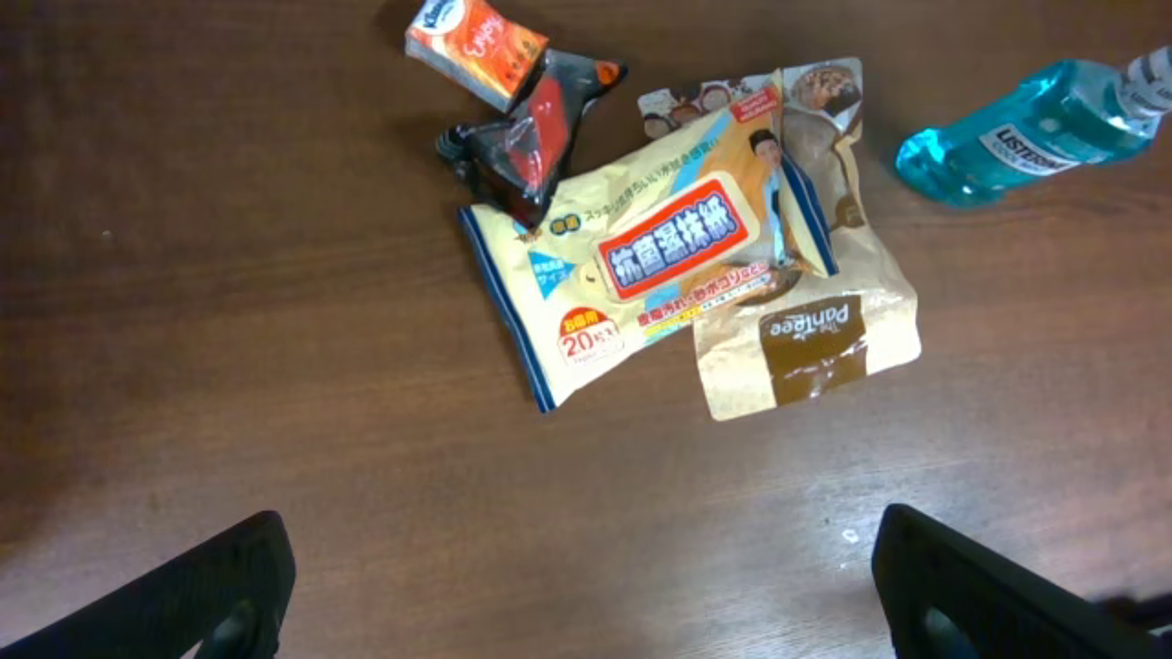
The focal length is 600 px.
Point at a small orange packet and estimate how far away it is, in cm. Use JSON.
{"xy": [469, 44], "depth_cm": 35.7}
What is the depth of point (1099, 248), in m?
0.49
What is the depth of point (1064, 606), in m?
0.06
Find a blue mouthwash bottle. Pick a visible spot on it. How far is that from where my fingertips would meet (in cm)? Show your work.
Where the fingertips would meet: pixel (581, 540), depth ≈ 9.5 cm
Blue mouthwash bottle: pixel (1081, 116), depth ≈ 33.0 cm
Forward = object depth - fingertip depth = 33.0 - 9.5 = 23.5 cm
Right of the fingertips ≈ 27.9 cm
Down from the fingertips ≈ -15.4 cm
Distance = √(forward² + right² + down²) = √(23.5² + 27.9² + (-15.4)²) = 39.6 cm
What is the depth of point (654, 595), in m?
0.39
